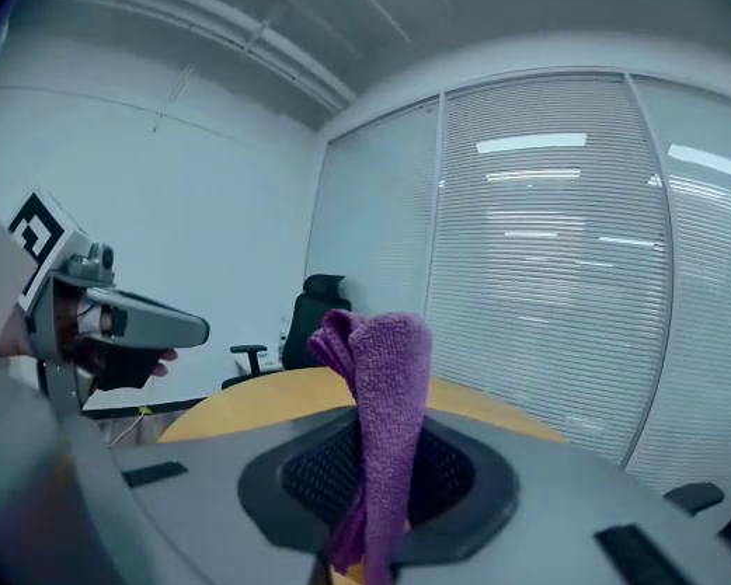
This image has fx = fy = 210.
A string stretched from the spot at pixel column 532, row 296 to the spot at pixel column 490, row 126 would measure ninety-four centimetres.
Looking through the camera, the spot at pixel column 434, row 316 is about one hundred four centimetres away.
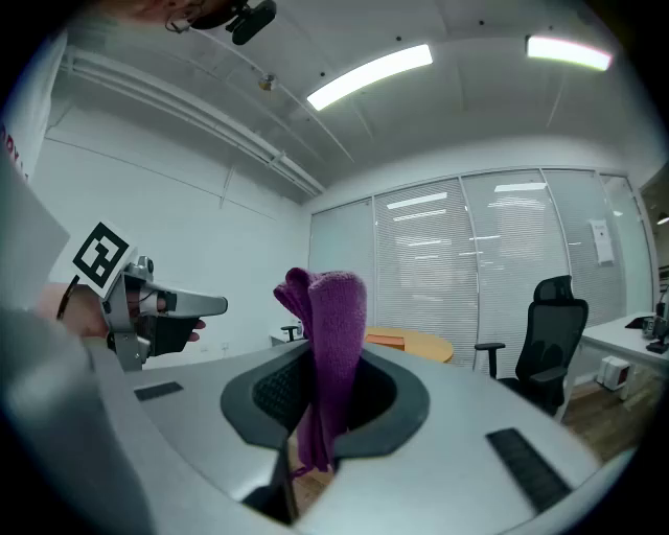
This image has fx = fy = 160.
A string stretched from the spot at pixel column 337, row 250 to the spot at pixel column 396, row 330 would measure one hundred thirty-seven centimetres.
Looking through the camera, the spot at pixel column 198, row 203 is about one hundred fifty-one centimetres away.
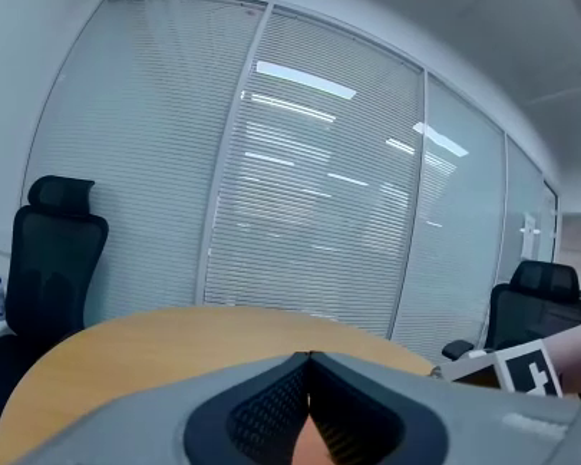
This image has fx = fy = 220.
A string stretched from the spot at pixel column 431, row 325 to the spot at pixel column 310, row 214 would measure one hundred sixteen centimetres.
Looking through the camera, the spot at pixel column 431, row 325 is about one hundred twenty-five centimetres away.
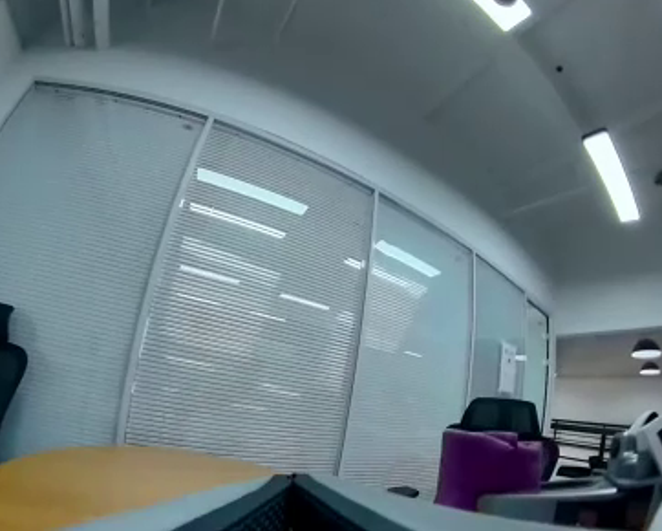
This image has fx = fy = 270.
A string stretched from the spot at pixel column 483, row 270 to the spot at pixel column 353, row 310 would measure one hundred sixty-one centimetres.
Looking through the camera, the spot at pixel column 483, row 270 is about two hundred fifty-two centimetres away.
